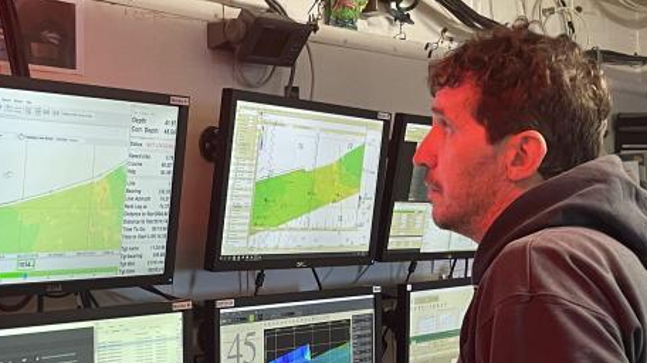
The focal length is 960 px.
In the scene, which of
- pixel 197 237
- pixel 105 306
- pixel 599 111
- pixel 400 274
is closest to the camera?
pixel 599 111

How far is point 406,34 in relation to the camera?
2.93m

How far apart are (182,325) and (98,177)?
0.35 meters

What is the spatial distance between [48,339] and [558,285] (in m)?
0.97

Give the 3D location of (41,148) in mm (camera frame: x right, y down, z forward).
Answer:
(-487, -58, 1652)

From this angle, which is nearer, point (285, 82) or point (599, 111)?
point (599, 111)

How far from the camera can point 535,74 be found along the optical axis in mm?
1317

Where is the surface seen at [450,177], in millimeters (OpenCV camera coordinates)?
(176, -5, 1345)

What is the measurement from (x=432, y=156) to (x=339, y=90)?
3.83 feet

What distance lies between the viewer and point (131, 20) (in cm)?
202

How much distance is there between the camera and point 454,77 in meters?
1.39

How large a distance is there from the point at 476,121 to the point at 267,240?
36.1 inches

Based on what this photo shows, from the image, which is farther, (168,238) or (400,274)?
(400,274)

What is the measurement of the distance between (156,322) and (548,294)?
3.27ft

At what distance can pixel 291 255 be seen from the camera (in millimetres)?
2220

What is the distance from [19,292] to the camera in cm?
166

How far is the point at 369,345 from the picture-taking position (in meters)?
2.37

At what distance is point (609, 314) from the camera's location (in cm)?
106

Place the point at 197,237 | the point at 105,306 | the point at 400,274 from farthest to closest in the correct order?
the point at 400,274
the point at 197,237
the point at 105,306

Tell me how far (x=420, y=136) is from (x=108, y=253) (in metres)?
1.01

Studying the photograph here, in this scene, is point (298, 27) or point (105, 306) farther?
point (298, 27)

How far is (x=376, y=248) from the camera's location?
2490mm

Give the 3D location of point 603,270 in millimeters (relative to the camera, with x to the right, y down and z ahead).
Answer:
(311, 98, 1082)
